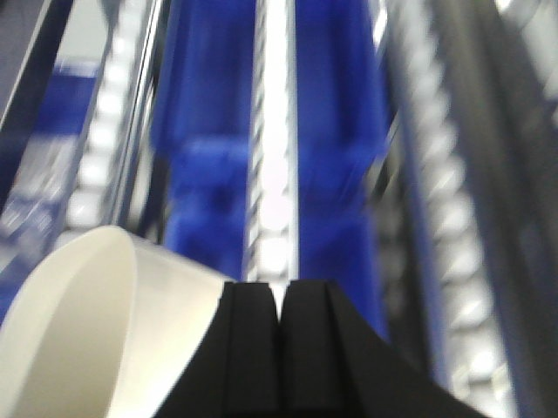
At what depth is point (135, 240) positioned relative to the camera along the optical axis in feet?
0.73

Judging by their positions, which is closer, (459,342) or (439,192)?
(459,342)

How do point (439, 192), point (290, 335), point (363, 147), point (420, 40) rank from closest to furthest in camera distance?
point (290, 335) → point (439, 192) → point (420, 40) → point (363, 147)

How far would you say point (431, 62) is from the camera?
44.7cm

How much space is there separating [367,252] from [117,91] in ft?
1.48

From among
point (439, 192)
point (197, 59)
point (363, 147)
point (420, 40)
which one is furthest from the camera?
point (197, 59)

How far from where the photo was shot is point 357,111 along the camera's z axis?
79.2 cm

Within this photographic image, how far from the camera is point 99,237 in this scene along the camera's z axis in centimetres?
24.7

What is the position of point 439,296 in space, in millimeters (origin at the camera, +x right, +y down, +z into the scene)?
(123, 78, 327)

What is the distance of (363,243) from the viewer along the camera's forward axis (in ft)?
2.34

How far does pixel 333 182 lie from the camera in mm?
774

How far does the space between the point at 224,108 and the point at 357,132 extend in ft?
0.84

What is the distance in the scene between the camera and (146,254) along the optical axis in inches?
8.36

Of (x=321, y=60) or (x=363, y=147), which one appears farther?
(x=321, y=60)

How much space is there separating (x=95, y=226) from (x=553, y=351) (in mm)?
346

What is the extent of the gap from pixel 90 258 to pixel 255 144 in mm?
184

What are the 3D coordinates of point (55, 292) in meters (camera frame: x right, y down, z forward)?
(-0.137, 0.061, 0.269)

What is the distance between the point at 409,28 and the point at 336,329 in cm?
45.3

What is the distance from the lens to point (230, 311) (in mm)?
99

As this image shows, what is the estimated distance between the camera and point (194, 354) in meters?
0.09

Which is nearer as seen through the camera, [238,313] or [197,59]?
[238,313]

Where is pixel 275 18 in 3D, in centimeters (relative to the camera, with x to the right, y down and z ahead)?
(-0.1, -18.5, 45.6)
